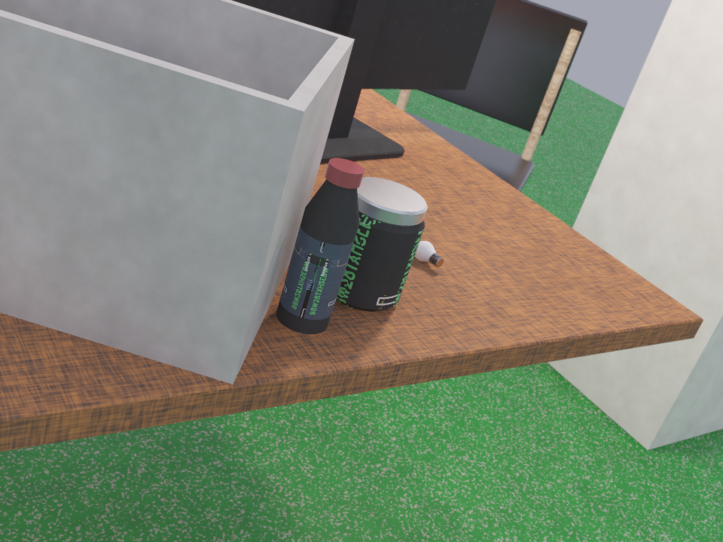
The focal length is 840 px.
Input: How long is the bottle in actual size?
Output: 15.4 cm
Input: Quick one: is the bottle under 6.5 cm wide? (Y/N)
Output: Y
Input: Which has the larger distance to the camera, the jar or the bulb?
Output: The bulb
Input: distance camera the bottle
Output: 69.1 cm
